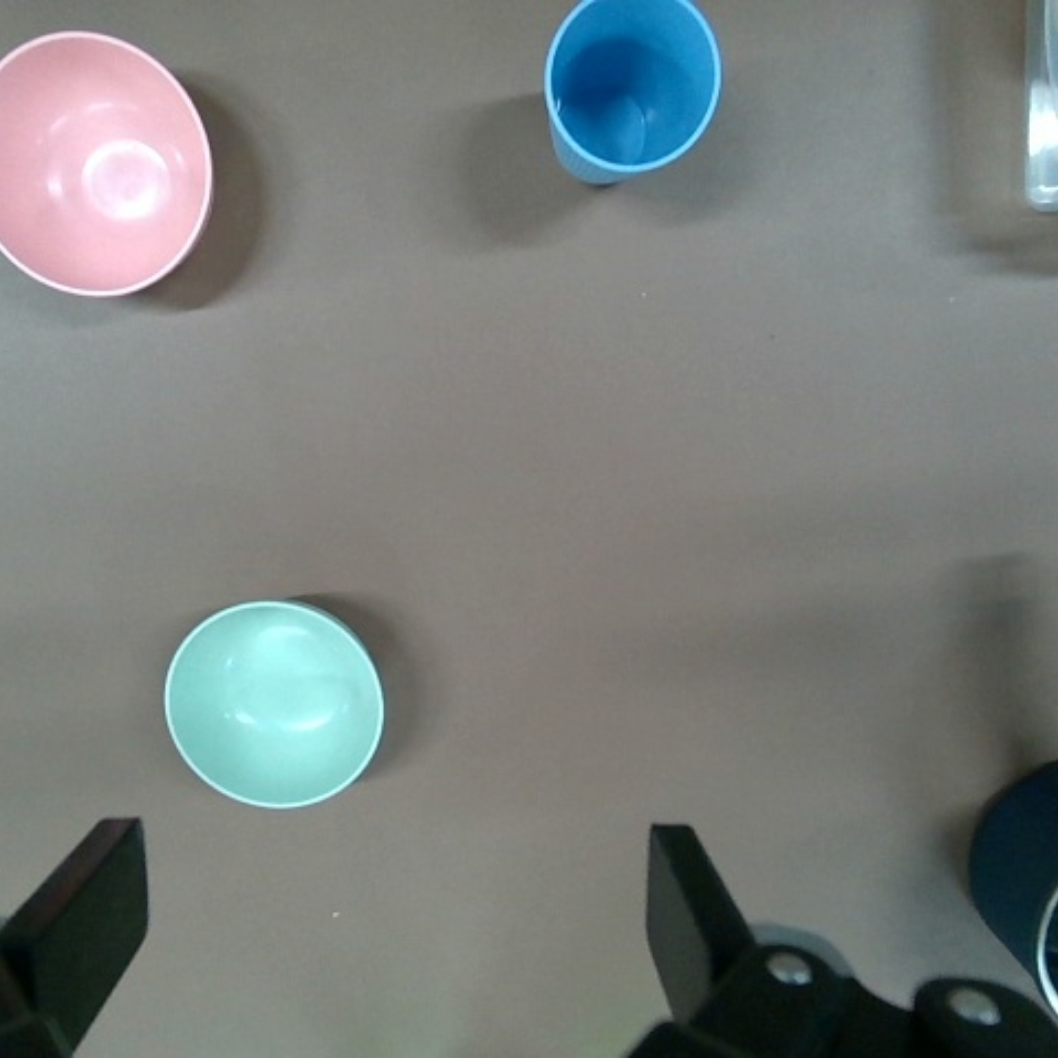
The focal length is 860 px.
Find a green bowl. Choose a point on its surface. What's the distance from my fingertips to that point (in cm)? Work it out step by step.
Where the fingertips would meet: at (405, 843), depth ≈ 16.4 cm
Green bowl: at (272, 695), depth ≈ 57.6 cm
Forward = object depth - fingertip depth = 57.6 - 16.4 = 41.2 cm
Right of the fingertips ≈ -11.7 cm
Down from the fingertips ≈ 5.0 cm
Total distance = √(forward² + right² + down²) = √(41.2² + (-11.7)² + 5.0²) = 43.1 cm
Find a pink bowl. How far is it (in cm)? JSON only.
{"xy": [87, 153], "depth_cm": 50.6}
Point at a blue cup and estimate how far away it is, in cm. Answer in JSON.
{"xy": [635, 65], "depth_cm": 46.2}
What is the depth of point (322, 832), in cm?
60.2
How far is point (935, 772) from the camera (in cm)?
58.5
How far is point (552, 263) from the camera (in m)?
0.52
